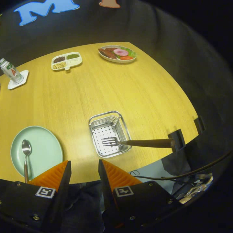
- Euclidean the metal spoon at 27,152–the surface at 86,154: 20 cm.
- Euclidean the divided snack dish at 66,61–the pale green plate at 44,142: 47 cm.
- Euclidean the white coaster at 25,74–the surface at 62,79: 27 cm.
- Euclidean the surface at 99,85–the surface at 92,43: 48 cm.
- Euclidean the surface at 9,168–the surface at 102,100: 47 cm.
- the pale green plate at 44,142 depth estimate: 26 cm.
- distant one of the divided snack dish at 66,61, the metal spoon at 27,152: The divided snack dish.
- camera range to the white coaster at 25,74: 36 cm.
